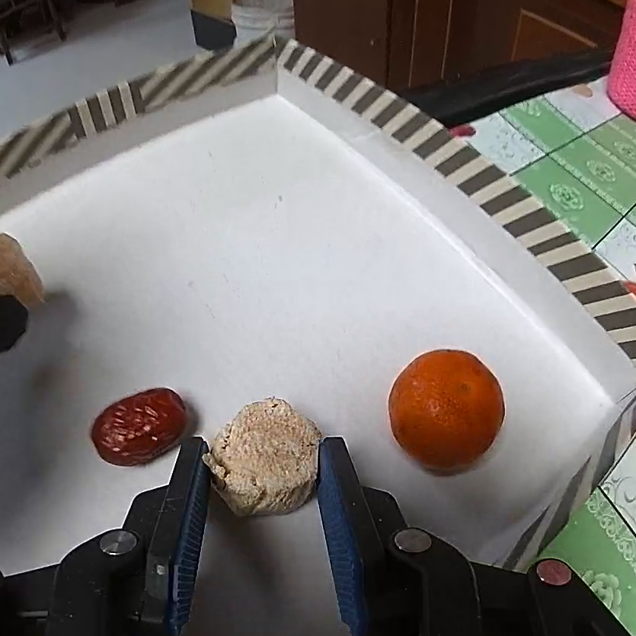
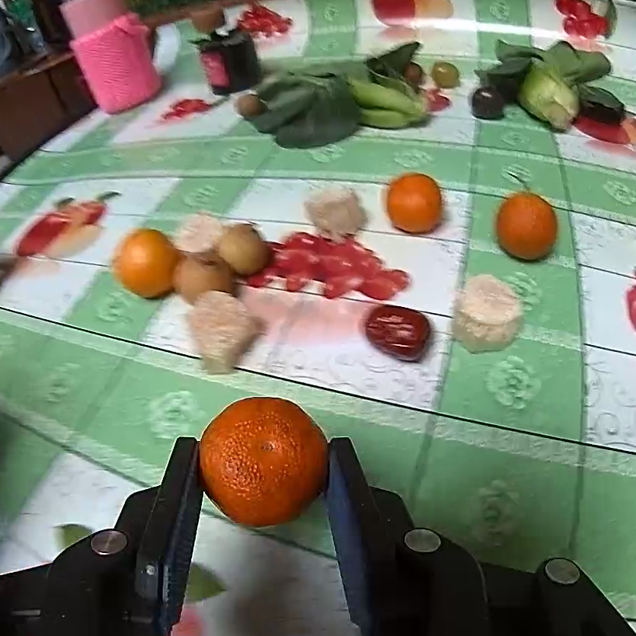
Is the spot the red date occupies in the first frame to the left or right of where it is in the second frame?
left
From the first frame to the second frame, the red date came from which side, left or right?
left
